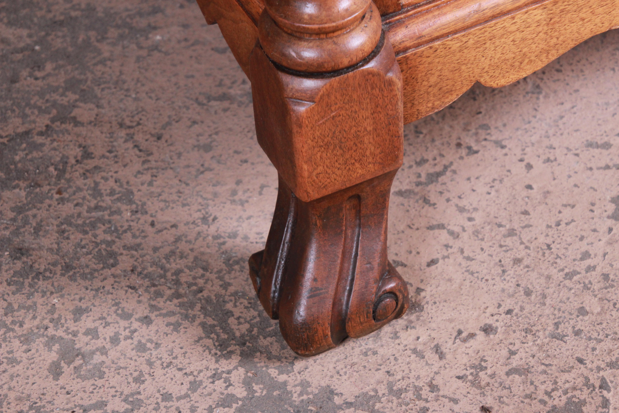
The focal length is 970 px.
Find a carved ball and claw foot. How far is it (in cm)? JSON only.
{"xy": [329, 266], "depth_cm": 58.1}
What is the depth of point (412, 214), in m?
0.691
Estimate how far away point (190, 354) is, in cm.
61.1
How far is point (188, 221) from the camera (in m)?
0.691
